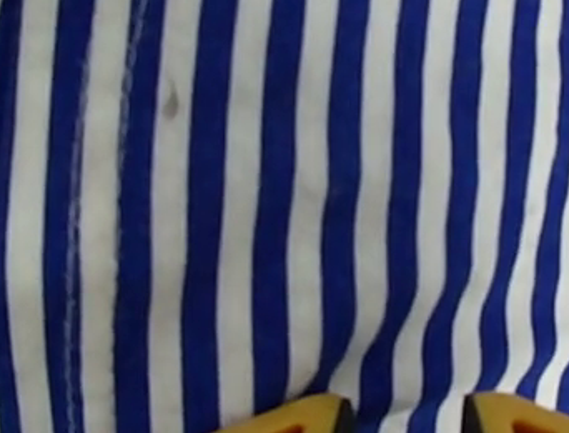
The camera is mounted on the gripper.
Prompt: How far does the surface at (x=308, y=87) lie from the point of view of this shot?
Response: 0.088 m.

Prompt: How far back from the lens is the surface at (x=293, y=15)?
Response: 0.086 m.

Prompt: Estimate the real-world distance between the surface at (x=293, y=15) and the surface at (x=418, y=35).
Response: 0.018 m.

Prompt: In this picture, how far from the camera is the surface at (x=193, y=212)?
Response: 0.087 m.

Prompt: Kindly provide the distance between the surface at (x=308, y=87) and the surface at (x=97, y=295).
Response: 0.038 m.

